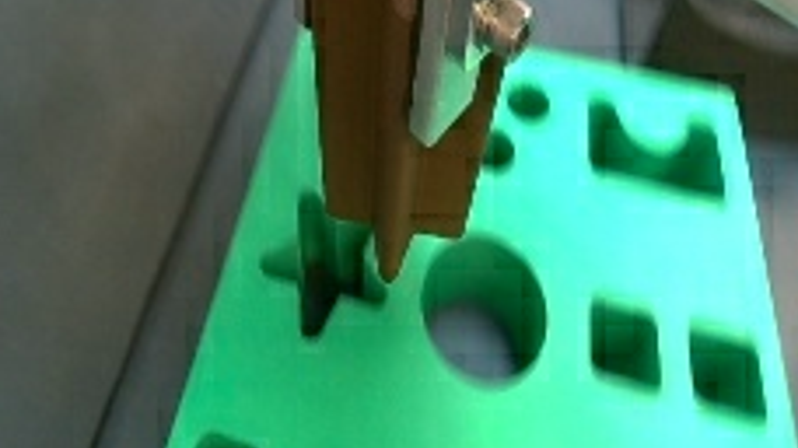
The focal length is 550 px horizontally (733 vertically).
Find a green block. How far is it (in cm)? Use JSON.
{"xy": [638, 435], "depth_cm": 20.5}
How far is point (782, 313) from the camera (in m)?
0.278
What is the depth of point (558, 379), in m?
0.216
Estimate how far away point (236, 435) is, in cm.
20.8
